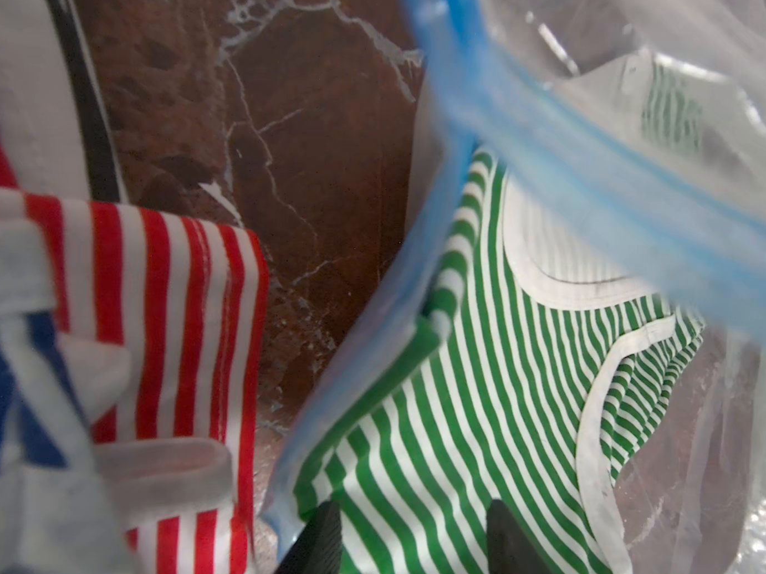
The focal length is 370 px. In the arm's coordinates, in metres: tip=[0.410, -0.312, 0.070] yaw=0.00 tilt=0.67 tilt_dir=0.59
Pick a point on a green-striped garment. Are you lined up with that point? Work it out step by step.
Green-striped garment: at (466, 430)
Spot straight below the gripper: (345, 452)
Offset right in the picture ≈ 0.054 m
Offset up in the picture ≈ -0.004 m
Picture right, in the arm's axes = (cos(yaw), sin(yaw)) = (cos(0.00), sin(0.00)) = (1.000, 0.000)
Picture up, in the arm's axes = (-sin(yaw), cos(yaw)) = (0.000, 1.000)
Move = offset right × picture right + offset up × picture up = 0.054 × (1.000, 0.000) + (-0.004) × (0.000, 1.000) = (0.054, -0.004) m
New position = tip + move = (0.410, -0.312) + (0.054, -0.004) = (0.464, -0.316) m
Length of the move = √(0.054² + (-0.004)²) = 0.054 m
Lined up (within 0.02 m)? 0.054 ≥ 0.02, so no
